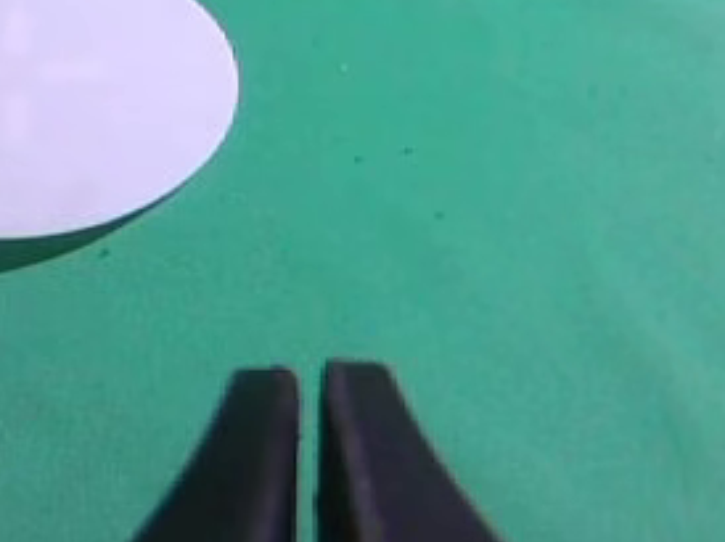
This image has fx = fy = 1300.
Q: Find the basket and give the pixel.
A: This photo doesn't show any basket.
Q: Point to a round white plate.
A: (6, 88)
